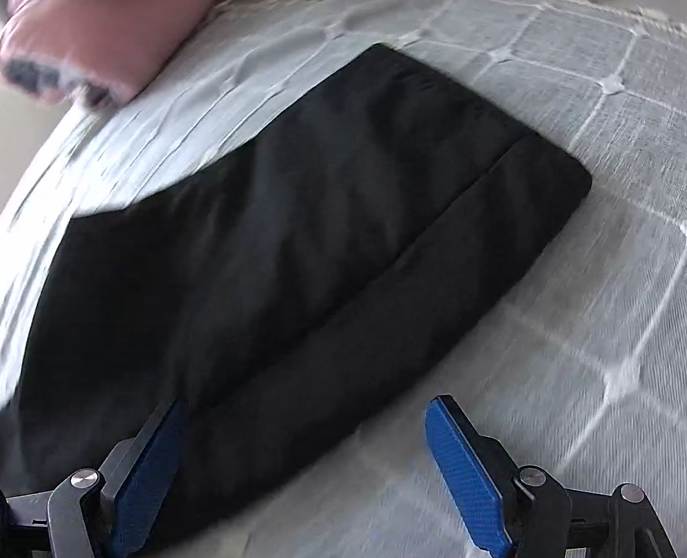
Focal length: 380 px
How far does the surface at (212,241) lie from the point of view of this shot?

The surface at (212,241) sits about 6.7 inches away.

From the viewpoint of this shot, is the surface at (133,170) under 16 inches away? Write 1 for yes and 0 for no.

1

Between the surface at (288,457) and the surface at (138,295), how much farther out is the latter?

My estimate is 2.1 inches.

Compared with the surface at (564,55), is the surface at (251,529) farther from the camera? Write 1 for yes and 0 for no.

0

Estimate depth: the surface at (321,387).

The camera is 4.7 inches from the surface at (321,387).

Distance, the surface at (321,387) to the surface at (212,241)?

That's roughly 3.6 inches.

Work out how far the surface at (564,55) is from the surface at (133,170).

The distance is about 11.6 inches.

